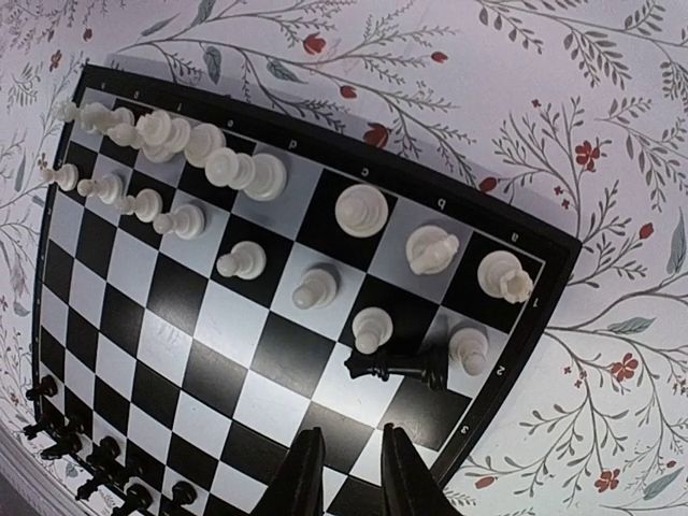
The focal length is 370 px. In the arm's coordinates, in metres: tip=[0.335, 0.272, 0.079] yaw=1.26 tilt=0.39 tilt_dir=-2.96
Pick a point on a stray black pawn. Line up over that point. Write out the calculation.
Stray black pawn: at (46, 389)
Going straight down, the gripper lands at: (371, 379)
Offset right in the image ≈ -0.229 m
Offset up in the image ≈ -0.045 m
Image right, in the arm's axes = (cos(yaw), sin(yaw)) = (cos(1.26), sin(1.26)) = (0.306, 0.952)
Image up, in the arm's axes = (-sin(yaw), cos(yaw)) = (-0.952, 0.306)
Move = offset right · image right + offset up · image up = -0.229 · (0.306, 0.952) + (-0.045) · (-0.952, 0.306) = (-0.027, -0.232) m
Goal = tip + move = (0.335, 0.272) + (-0.027, -0.232) = (0.308, 0.040) m
Distance to move = √((-0.027)² + (-0.232)²) = 0.234 m
Lined up already (within 0.02 m)? 0.234 ≥ 0.02, so no
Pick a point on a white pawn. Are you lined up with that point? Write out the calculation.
White pawn: at (247, 260)
Going straight down, the gripper lands at: (371, 379)
Offset right in the image ≈ -0.049 m
Offset up in the image ≈ 0.047 m
Image right, in the arm's axes = (cos(yaw), sin(yaw)) = (cos(1.26), sin(1.26)) = (0.306, 0.952)
Image up, in the arm's axes = (-sin(yaw), cos(yaw)) = (-0.952, 0.306)
Move = offset right · image right + offset up · image up = -0.049 · (0.306, 0.952) + 0.047 · (-0.952, 0.306) = (-0.060, -0.032) m
Goal = tip + move = (0.335, 0.272) + (-0.060, -0.032) = (0.275, 0.240) m
Distance to move = √((-0.060)² + (-0.032)²) = 0.068 m
Lined up (within 0.02 m)? 0.068 ≥ 0.02, so no
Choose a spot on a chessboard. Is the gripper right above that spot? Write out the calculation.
Chessboard: at (185, 362)
Going straight down, the gripper lands at: (371, 379)
Offset right in the image ≈ -0.093 m
Offset up in the image ≈ -0.005 m (measured parallel to the ground, though from here the point appears above the landing spot)
Image right, in the arm's axes = (cos(yaw), sin(yaw)) = (cos(1.26), sin(1.26)) = (0.306, 0.952)
Image up, in the arm's axes = (-sin(yaw), cos(yaw)) = (-0.952, 0.306)
Move = offset right · image right + offset up · image up = -0.093 · (0.306, 0.952) + (-0.005) · (-0.952, 0.306) = (-0.024, -0.090) m
Goal = tip + move = (0.335, 0.272) + (-0.024, -0.090) = (0.311, 0.182) m
Distance to move = √((-0.024)² + (-0.090)²) = 0.093 m
Lined up (within 0.02 m)? 0.093 ≥ 0.02, so no
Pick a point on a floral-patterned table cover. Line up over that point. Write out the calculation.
Floral-patterned table cover: at (545, 102)
Going straight down, the gripper lands at: (371, 379)
Offset right in the image ≈ 0.078 m
Offset up in the image ≈ 0.113 m
Image right, in the arm's axes = (cos(yaw), sin(yaw)) = (cos(1.26), sin(1.26)) = (0.306, 0.952)
Image up, in the arm's axes = (-sin(yaw), cos(yaw)) = (-0.952, 0.306)
Move = offset right · image right + offset up · image up = 0.078 · (0.306, 0.952) + 0.113 · (-0.952, 0.306) = (-0.084, 0.109) m
Goal = tip + move = (0.335, 0.272) + (-0.084, 0.109) = (0.251, 0.381) m
Distance to move = √((-0.084)² + 0.109²) = 0.138 m
Lined up already (within 0.02 m)? 0.138 ≥ 0.02, so no
